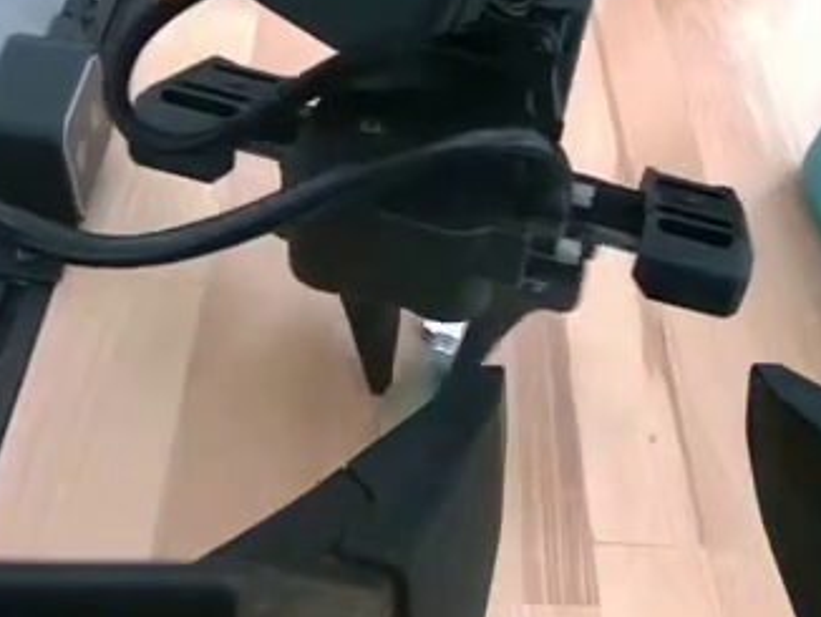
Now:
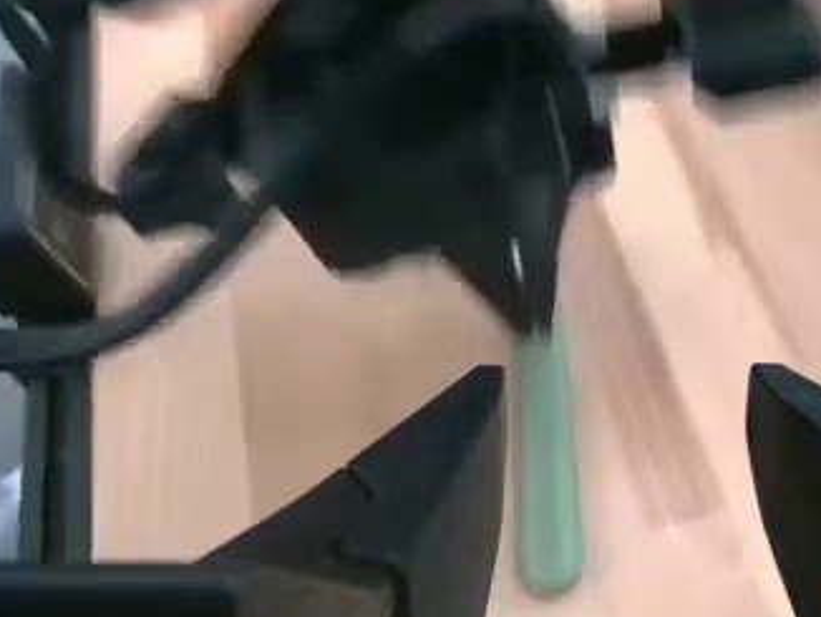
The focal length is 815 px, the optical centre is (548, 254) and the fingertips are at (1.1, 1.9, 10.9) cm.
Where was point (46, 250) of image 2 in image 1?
[66, 162]
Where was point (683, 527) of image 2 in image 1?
[561, 615]
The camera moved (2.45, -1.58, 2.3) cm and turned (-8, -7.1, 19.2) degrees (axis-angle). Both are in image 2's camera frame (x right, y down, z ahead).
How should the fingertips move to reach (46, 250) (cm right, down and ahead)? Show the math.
In image 1: (66, 162)
Lens distortion: small
Without the rotation = (66, 162) rotated by (8, 7.1, -19.2) degrees = (166, 197)
Parallax in x = 166 − 46 = 120 px
Pixels from centre = 166 − 548 = -382 px
Depth = (focal length × move right − pixels from centre × move ahead) / parallax = (815 × 2.45 − (-382) × 2.3) / 120 = (1996.75 − (-878.6)) / 120 = 2875.35 / 120 = 24.0 cm
Right of the camera ≈ -15.0 cm
Down from the camera ≈ -0.1 cm
Offset = (right, down, depth) − fingertips = (-15.0, -0.1, 24.0) − (1.1, 1.9, 10.9) = (-16.1, -2.0, 13.1) cm
Would the fingertips close on that exact spot? no
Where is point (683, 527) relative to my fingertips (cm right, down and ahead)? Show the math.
In image 1: (561, 615)
Lens distortion: small
Without the rotation = (561, 615) rotated by (8, 7.1, -19.2) degrees = (754, 453)
Parallax in y = 453 − 527 = -74 px
Pixels from centre = 453 − 254 = 199 px
Depth = (focal length × move down − pixels from centre × move ahead) / parallax = (815 × (-1.58) − 199 × 2.3) / (-74) = (-1287.7 − 457.7) / (-74) = -1745.4 / (-74) = 23.6 cm
Right of the camera = (x − centre x) × depth / focal length = (683 − 548) × 23.6 / 815 = 3.9 cm
Down from the camera = (y − centre y) × depth / focal length = (527 − 254) × 23.6 / 815 = 7.9 cm
Offset = (right, down, depth) − fingertips = (3.9, 7.9, 23.6) − (1.1, 1.9, 10.9) = (2.8, 6.0, 12.7) cm
Would the fingertips close on that exact spot? no
